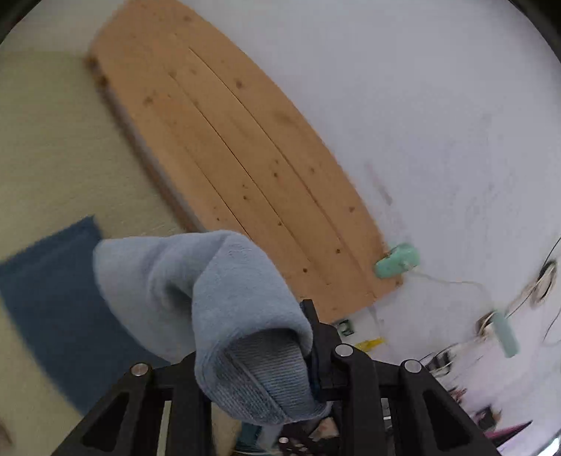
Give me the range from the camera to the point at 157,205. 607 mm.
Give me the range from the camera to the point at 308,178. 553 mm.
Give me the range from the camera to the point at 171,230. 608 mm.
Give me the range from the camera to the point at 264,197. 590 mm.
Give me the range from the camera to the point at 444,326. 601 mm.
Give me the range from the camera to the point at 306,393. 66 mm.
